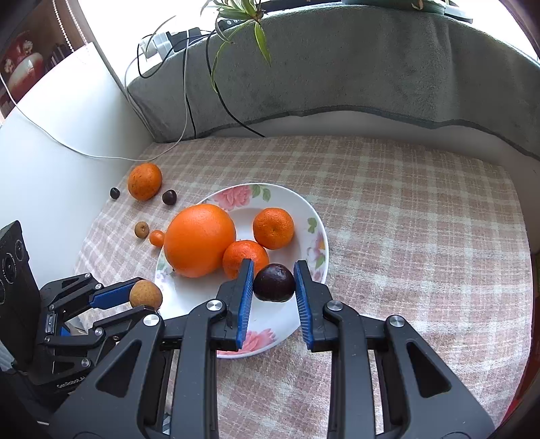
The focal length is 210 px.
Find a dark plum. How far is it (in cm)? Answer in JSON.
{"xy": [274, 282], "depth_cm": 10.7}
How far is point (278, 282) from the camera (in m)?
0.107
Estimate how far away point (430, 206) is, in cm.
18.0
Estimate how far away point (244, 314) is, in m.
0.080
